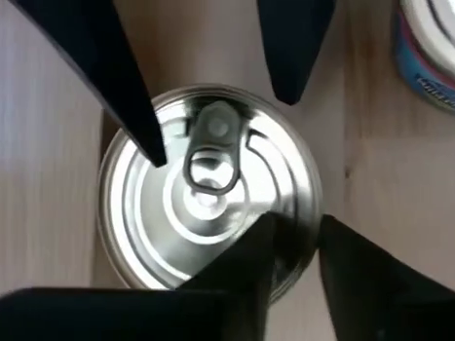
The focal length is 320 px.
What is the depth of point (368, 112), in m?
0.123
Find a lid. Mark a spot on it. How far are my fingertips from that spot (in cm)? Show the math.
Where the fingertips would meet: pixel (293, 233), depth ≈ 11.0 cm
Lid: pixel (170, 222), depth ≈ 10.6 cm
Forward = object depth - fingertip depth = 10.6 - 11.0 = -0.4 cm
Right of the fingertips ≈ -4.1 cm
Down from the fingertips ≈ -0.4 cm
Distance = √(forward² + right² + down²) = √((-0.4)² + (-4.1)² + (-0.4)²) = 4.1 cm
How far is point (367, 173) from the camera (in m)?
0.124
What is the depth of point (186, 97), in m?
0.106
